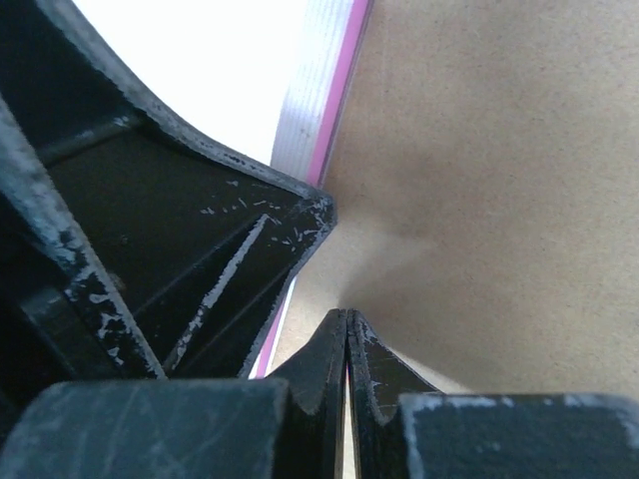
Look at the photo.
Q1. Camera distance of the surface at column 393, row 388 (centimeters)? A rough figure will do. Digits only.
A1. 8

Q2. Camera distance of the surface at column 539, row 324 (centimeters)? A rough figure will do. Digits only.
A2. 11

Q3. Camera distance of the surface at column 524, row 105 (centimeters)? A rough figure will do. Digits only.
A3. 10

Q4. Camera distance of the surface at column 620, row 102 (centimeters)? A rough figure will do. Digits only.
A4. 9

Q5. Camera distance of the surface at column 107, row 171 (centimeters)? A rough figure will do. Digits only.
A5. 8

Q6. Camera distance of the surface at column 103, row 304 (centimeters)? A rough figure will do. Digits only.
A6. 7

